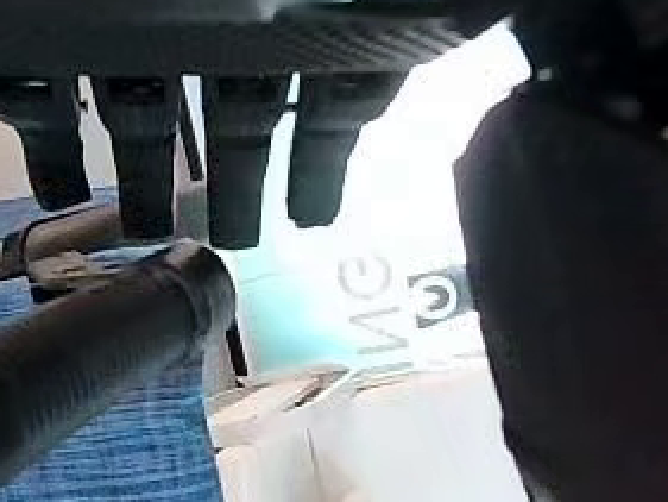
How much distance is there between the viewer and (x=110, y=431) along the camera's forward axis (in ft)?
0.808

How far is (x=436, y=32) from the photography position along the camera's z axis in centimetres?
8.2

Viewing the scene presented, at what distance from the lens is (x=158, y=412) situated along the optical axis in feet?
0.802

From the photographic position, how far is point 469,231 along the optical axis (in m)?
0.082

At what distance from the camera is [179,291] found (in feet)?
0.533

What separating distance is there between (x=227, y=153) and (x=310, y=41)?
68 millimetres

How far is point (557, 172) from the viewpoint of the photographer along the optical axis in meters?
0.069

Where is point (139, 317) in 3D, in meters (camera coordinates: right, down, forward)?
(-0.042, 0.014, 0.148)

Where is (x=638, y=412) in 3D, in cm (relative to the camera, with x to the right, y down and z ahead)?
(2.8, 1.5, 7.2)

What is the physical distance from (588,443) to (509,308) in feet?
0.054

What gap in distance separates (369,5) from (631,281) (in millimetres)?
37

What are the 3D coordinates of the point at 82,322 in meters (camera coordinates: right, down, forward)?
(-0.050, 0.014, 0.135)

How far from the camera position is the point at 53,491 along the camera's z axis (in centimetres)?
25.3

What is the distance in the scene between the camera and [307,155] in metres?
0.162

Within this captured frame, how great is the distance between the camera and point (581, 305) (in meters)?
0.072

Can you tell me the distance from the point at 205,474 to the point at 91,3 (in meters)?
0.209
